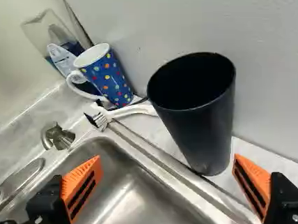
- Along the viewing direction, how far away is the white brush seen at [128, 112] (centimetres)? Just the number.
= 41
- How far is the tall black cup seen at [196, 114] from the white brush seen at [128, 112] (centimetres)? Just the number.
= 28
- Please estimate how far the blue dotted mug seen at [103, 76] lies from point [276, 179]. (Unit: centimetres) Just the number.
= 36
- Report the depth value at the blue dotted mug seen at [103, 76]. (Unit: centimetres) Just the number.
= 38
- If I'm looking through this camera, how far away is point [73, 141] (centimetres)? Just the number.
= 44
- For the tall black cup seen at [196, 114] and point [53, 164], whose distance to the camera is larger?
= point [53, 164]
